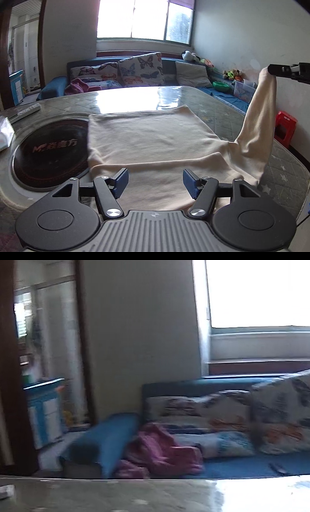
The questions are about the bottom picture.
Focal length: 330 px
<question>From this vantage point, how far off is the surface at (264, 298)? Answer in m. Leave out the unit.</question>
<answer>2.67</answer>
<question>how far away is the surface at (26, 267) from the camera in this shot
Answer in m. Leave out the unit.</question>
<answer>3.96</answer>
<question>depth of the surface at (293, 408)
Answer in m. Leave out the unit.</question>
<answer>1.77</answer>
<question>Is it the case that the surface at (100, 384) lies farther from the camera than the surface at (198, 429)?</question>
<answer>yes</answer>
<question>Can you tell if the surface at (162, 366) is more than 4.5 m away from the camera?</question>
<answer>no</answer>
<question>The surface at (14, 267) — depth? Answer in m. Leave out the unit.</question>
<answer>2.63</answer>
